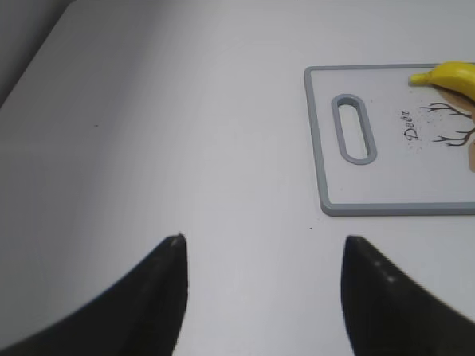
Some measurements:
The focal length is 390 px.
The board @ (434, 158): how far in front of the fingers, along the direction the hand points? (in metres)
=> 0.295 m
Is 0.3 m more than the distance from the fingertips to the banana?
=> no
State whether the board appears left or right of the gripper.
=> right
